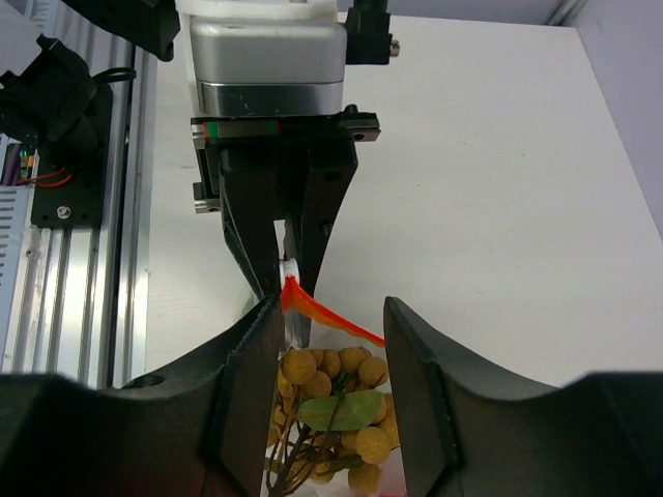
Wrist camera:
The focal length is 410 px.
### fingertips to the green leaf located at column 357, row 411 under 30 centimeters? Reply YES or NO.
YES

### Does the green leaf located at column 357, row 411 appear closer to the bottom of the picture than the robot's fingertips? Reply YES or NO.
YES

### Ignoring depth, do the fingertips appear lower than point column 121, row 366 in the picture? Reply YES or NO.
NO

